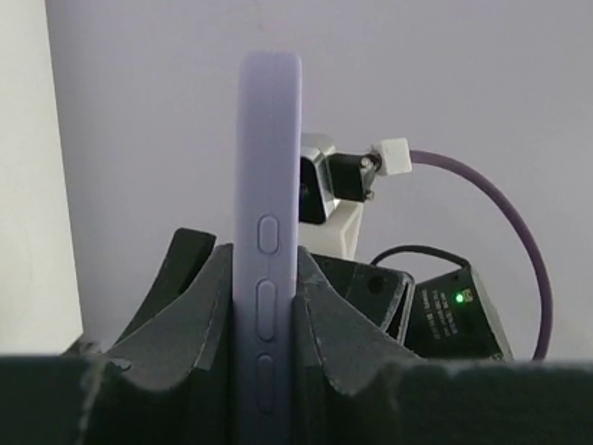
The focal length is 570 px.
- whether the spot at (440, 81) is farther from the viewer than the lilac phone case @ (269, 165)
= yes
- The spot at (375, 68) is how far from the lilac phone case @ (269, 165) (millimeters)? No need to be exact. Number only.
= 747
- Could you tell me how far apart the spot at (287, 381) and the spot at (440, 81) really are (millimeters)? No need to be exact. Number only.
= 771
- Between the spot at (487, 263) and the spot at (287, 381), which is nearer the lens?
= spot at (287, 381)
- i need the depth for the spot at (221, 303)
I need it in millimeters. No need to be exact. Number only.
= 101
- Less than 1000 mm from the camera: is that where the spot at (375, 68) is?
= yes
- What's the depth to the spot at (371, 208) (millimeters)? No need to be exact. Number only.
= 826
